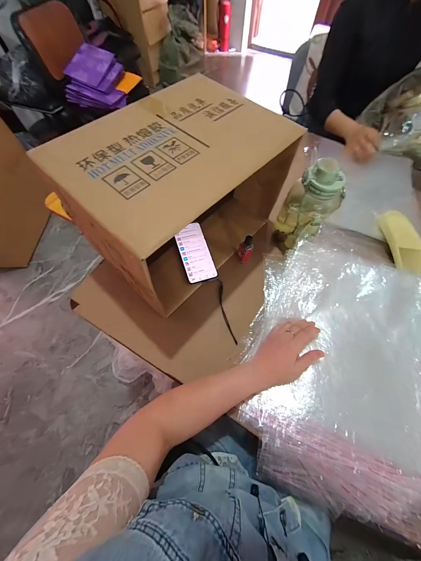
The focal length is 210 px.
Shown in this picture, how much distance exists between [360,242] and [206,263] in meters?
0.415

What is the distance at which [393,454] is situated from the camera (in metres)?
0.340

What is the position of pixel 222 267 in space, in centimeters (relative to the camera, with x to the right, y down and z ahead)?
(3.2, -3.5, 54.7)

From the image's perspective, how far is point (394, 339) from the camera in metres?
0.422

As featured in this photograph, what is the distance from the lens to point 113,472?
236 mm

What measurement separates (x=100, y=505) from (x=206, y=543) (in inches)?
4.14

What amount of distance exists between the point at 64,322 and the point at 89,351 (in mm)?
240

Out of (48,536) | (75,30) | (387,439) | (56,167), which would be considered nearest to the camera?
(48,536)

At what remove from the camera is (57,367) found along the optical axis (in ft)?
3.477

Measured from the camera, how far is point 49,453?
3.053ft

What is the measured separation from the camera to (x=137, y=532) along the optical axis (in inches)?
7.04

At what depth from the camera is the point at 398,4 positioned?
24.87 inches

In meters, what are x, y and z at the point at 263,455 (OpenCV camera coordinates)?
(0.095, 0.314, 0.374)

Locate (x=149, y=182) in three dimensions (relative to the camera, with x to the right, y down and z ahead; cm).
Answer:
(-9.0, -14.4, 30.9)

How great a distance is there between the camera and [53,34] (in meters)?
1.157

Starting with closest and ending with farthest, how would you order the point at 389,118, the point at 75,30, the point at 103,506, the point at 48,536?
the point at 48,536
the point at 103,506
the point at 389,118
the point at 75,30

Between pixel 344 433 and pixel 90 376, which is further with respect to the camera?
pixel 90 376

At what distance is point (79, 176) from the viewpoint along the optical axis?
0.307 metres

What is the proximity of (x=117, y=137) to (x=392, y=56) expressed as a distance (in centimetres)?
98.5

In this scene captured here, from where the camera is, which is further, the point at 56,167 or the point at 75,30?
the point at 75,30

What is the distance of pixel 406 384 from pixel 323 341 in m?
0.149

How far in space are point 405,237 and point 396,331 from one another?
0.868ft

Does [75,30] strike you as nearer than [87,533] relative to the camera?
No
